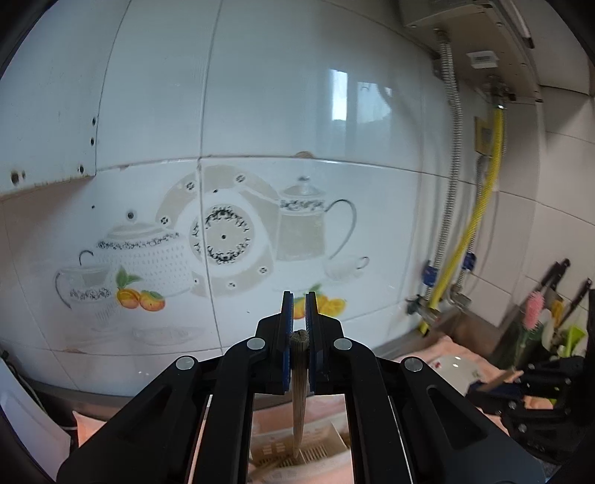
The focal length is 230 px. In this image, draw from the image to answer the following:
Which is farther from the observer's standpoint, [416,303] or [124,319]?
[416,303]

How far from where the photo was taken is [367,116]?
266 mm

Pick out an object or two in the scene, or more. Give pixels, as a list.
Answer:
- white utensil holder (316, 452)
- brush (534, 317)
- wooden chopstick (298, 402)

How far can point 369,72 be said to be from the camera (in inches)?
9.68

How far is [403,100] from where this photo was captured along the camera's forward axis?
0.918ft

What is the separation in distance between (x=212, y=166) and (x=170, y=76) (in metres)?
0.116

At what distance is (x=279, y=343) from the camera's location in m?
0.081

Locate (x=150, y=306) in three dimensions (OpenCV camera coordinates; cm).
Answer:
(-18.4, 8.0, 23.0)

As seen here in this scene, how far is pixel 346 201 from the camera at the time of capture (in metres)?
0.293

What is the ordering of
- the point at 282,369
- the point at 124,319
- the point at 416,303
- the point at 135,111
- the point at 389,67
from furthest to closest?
1. the point at 416,303
2. the point at 389,67
3. the point at 124,319
4. the point at 135,111
5. the point at 282,369

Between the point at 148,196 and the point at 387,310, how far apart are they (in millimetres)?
429

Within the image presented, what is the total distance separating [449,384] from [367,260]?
0.294 m

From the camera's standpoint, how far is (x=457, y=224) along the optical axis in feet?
1.383

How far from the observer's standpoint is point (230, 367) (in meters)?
0.067

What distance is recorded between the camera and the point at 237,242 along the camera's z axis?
253 millimetres

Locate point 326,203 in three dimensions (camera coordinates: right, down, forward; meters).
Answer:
(0.033, -0.046, 0.282)

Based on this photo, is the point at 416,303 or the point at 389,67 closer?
the point at 389,67

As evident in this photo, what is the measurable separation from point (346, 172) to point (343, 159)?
1.7 centimetres
